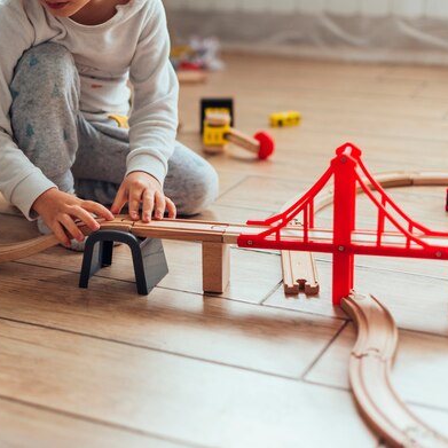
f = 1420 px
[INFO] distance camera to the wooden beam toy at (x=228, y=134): 2.24 meters
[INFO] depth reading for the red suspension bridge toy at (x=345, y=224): 1.60 meters
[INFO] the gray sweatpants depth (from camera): 1.93 meters
